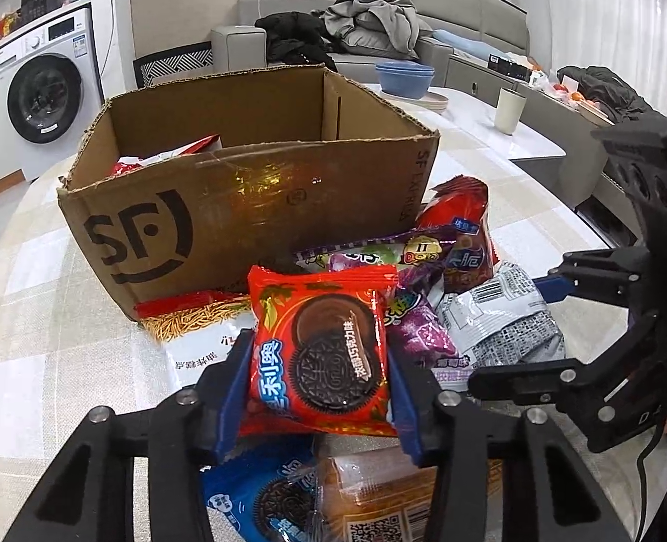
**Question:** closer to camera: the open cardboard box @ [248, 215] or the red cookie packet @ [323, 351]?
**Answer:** the red cookie packet

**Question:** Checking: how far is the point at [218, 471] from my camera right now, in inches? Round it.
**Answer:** 5 in

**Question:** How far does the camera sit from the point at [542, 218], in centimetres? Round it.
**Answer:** 28 cm

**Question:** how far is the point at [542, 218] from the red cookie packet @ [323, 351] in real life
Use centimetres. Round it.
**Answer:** 30 cm

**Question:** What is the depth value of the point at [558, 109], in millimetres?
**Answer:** 1063 mm

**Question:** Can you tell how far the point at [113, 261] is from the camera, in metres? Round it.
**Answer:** 0.15 m

